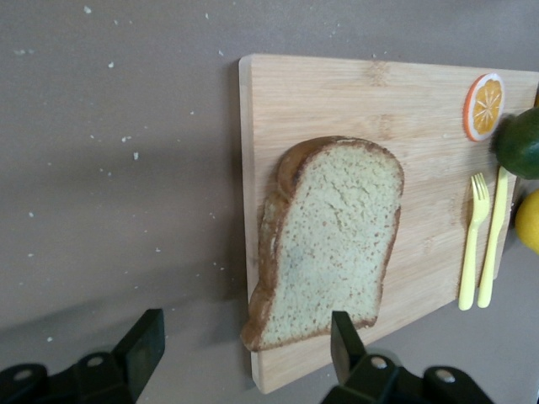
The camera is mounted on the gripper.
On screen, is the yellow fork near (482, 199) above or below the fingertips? above
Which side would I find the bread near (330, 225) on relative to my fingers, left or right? right
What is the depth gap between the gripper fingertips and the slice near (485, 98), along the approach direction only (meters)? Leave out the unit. 0.134
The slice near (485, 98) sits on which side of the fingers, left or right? right
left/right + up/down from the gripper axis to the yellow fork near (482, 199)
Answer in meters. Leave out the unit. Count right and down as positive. (0.214, -0.046)
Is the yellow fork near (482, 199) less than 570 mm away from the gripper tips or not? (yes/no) yes
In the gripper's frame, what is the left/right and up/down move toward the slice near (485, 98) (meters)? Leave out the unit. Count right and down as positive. (0.200, -0.137)
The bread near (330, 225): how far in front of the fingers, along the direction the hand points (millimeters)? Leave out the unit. 52
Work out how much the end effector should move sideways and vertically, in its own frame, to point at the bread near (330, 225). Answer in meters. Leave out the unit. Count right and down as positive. (0.049, -0.040)
